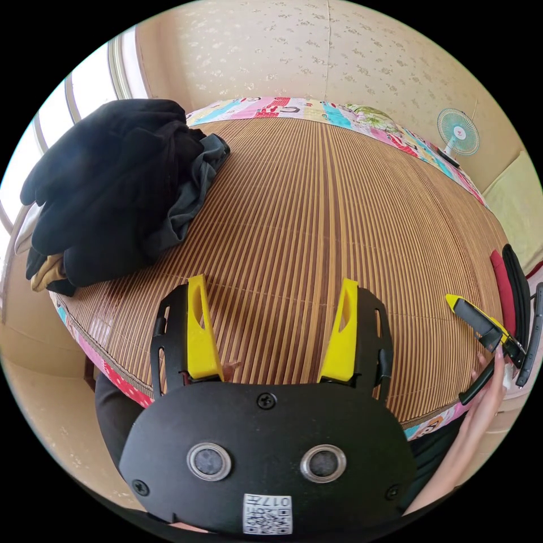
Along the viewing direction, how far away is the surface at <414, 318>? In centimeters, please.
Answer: 14.0 centimeters
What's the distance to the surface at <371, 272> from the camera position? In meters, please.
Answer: 0.167 meters
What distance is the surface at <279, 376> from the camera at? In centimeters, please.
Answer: 12.8 centimeters
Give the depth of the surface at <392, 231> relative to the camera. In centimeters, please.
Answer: 19.4 centimeters
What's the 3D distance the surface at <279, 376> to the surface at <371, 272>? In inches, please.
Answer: 5.9 inches
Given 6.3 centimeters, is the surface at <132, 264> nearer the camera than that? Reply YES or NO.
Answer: NO
